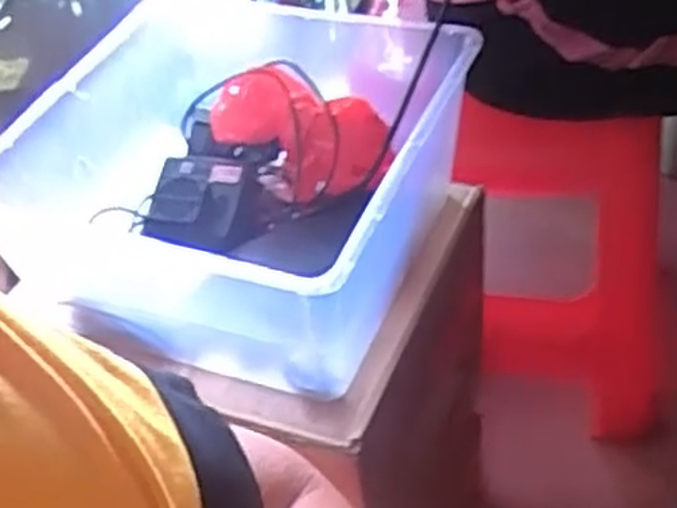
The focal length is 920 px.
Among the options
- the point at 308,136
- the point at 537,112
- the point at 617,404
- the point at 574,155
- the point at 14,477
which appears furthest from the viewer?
the point at 617,404

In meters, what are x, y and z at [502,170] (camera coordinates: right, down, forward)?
(0.198, -0.100, 1.110)

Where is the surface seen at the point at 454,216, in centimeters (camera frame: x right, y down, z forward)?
(10.0, -3.2, 79.4)

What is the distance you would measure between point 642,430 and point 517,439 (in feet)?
0.68

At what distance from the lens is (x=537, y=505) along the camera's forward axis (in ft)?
3.55

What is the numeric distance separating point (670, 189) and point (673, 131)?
13.3 cm

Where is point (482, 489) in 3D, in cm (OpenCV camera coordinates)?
(17.6, 28.7, 110.4)

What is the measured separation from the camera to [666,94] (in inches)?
32.12

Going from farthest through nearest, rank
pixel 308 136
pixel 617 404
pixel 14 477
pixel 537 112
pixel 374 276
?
1. pixel 617 404
2. pixel 537 112
3. pixel 308 136
4. pixel 374 276
5. pixel 14 477

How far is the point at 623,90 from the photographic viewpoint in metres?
0.81

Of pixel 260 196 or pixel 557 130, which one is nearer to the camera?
pixel 260 196

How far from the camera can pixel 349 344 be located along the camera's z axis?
61.0 cm

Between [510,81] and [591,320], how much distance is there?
383 millimetres

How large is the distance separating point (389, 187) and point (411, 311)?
0.475 ft

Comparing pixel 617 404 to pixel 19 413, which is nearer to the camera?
pixel 19 413

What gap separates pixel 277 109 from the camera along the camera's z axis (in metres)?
0.77

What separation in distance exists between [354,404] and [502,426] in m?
0.49

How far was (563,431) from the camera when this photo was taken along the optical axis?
107.8 cm

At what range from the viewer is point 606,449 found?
3.968ft

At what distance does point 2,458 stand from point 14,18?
3.020 ft

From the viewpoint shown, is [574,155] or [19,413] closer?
[19,413]

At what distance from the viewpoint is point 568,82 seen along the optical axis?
2.683ft

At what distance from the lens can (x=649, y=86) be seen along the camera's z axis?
0.80m
